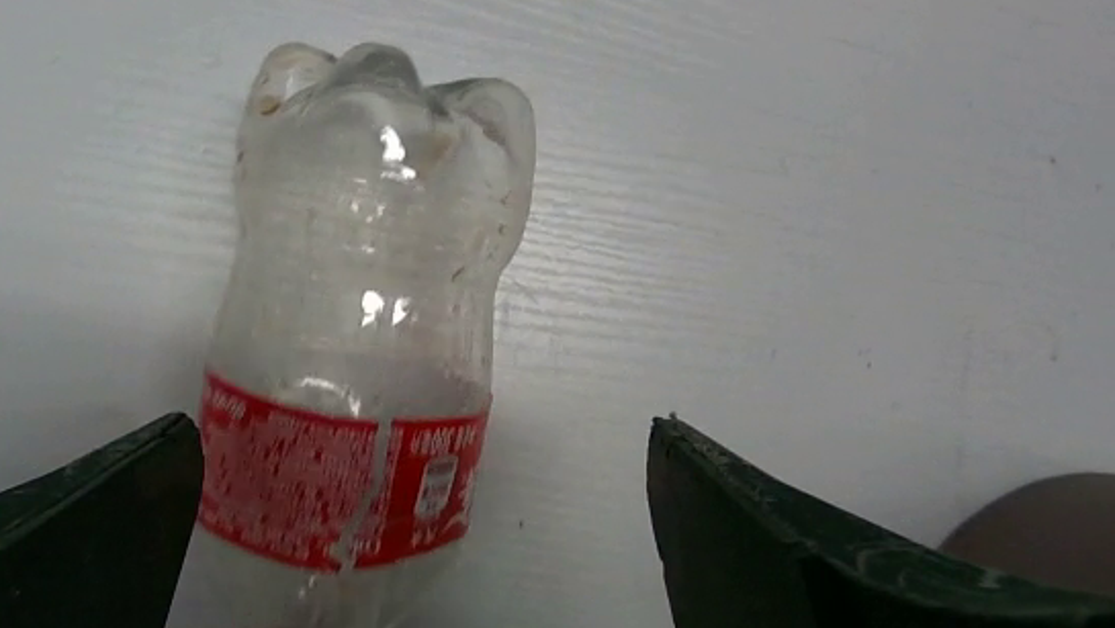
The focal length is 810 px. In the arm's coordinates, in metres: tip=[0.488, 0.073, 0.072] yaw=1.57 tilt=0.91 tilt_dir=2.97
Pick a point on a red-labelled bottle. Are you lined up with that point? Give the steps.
Red-labelled bottle: at (359, 440)
Spot straight below the gripper: (419, 435)
Gap right in the picture ≈ -0.012 m
Gap up in the picture ≈ -0.001 m
Picture right, in the arm's axes = (cos(yaw), sin(yaw)) = (cos(1.57), sin(1.57)) = (0.001, 1.000)
Picture up, in the arm's axes = (-sin(yaw), cos(yaw)) = (-1.000, 0.001)
Move = gap right × picture right + gap up × picture up = -0.012 × (0.001, 1.000) + (-0.001) × (-1.000, 0.001) = (0.001, -0.012) m
Goal = tip + move = (0.488, 0.073) + (0.001, -0.012) = (0.489, 0.061) m
Length of the move = √(0.001² + (-0.012)²) = 0.012 m
Lined up (within 0.02 m)? 0.012 < 0.02, so yes
